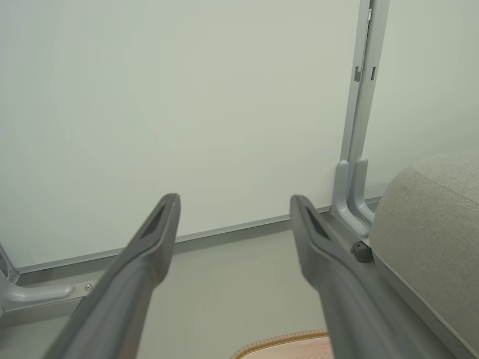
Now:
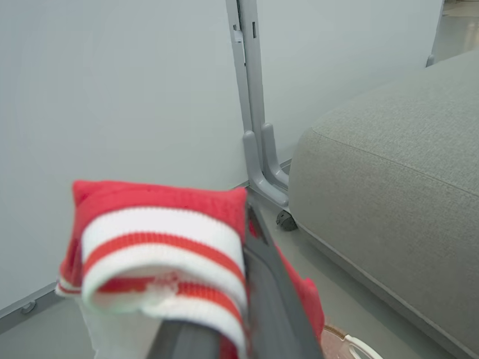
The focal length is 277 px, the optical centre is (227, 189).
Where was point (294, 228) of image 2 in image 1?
[369, 261]
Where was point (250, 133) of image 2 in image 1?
[345, 162]
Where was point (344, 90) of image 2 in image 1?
[448, 144]
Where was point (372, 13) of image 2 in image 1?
out of view
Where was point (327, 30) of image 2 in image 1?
[443, 84]
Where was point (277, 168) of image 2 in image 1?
[362, 201]
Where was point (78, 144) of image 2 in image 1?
[205, 138]
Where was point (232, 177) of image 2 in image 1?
[316, 199]
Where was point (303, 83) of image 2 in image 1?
[407, 129]
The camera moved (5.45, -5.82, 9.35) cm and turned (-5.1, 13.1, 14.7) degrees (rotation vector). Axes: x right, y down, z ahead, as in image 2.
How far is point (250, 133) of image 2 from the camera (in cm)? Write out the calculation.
Match in image 1: (345, 162)
Lens distortion: small
Without the rotation = (345, 162) rotated by (5.1, -13.1, -14.7) degrees = (265, 119)
Disparity in x = 265 − 250 = 15 px
Pixels from centre = 265 − 227 = 38 px
Depth = (focal length × move right − pixels from centre × move ahead) / disparity = (277 × 5.45 − 38 × 9.35) / 15 = (1509.65 − 355.3) / 15 = 1154.35 / 15 = 77.0 cm
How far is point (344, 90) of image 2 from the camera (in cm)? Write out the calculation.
Match in image 1: (448, 144)
Lens distortion: too large to triangulate
Estimated depth ≈ 91.9 cm
